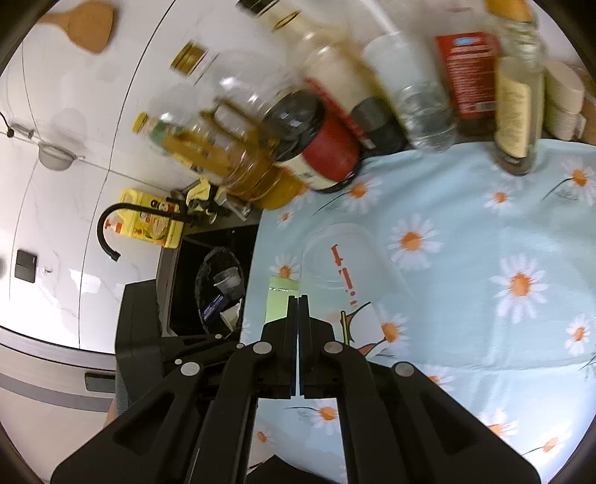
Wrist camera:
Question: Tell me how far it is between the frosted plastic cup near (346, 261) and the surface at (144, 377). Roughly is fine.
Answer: 24 cm

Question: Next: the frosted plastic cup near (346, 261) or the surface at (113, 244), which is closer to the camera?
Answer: the frosted plastic cup near (346, 261)

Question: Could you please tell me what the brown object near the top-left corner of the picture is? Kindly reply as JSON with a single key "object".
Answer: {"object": "wooden spatula"}

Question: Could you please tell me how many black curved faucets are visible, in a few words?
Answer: One faucet

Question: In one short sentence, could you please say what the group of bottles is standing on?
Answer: The bottles are standing on a light blue cloth with a daisy pattern.

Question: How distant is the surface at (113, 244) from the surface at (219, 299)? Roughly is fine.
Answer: 41 cm

